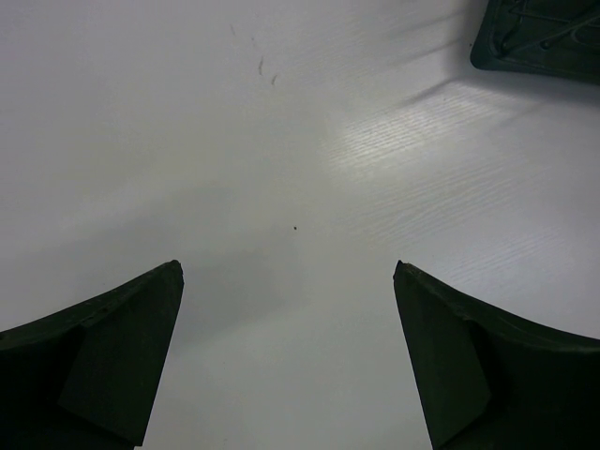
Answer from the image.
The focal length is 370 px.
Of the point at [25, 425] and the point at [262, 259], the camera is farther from the point at [262, 259].
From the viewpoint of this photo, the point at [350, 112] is 34 centimeters away.
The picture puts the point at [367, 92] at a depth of 34 centimeters.
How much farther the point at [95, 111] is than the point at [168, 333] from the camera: 20 centimeters.
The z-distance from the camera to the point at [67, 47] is 33 centimeters.
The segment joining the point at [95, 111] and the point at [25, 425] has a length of 33 centimeters.
